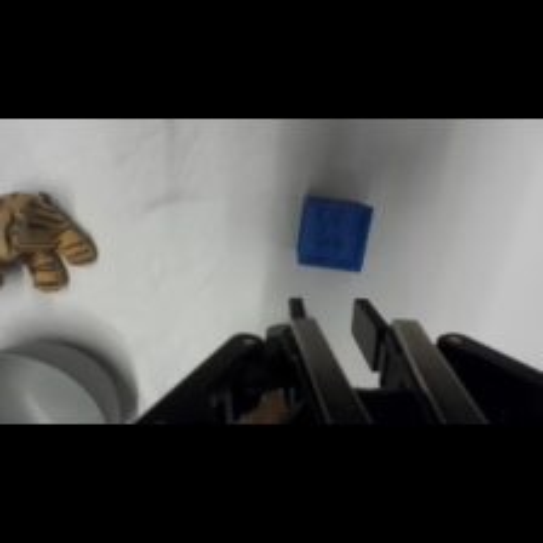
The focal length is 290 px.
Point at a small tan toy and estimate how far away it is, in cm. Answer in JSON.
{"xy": [42, 241], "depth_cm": 27.1}
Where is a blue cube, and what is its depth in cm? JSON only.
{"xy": [335, 233], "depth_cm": 24.6}
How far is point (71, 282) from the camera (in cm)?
31.8
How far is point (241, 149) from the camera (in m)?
0.28
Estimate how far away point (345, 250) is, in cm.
24.8
